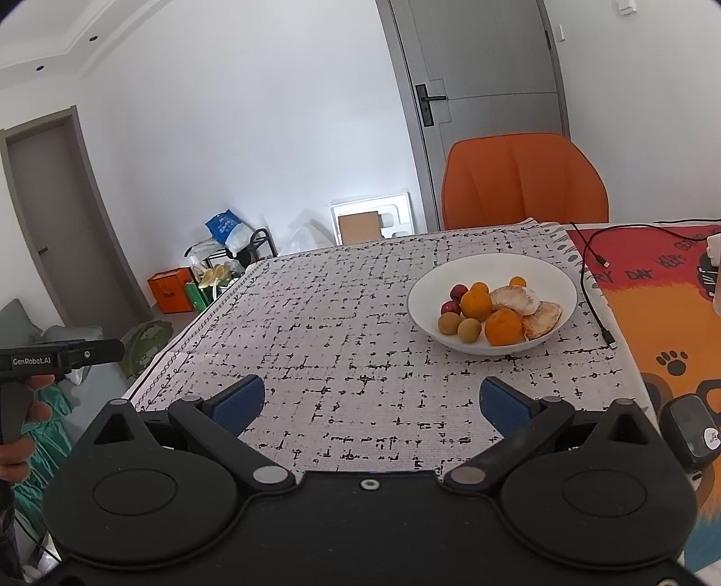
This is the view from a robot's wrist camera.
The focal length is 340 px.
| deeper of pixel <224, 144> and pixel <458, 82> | Pixel <224, 144>. |
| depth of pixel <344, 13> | 133 centimetres. |
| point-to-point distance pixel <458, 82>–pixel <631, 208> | 106 centimetres. |
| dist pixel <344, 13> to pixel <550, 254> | 173 centimetres. |
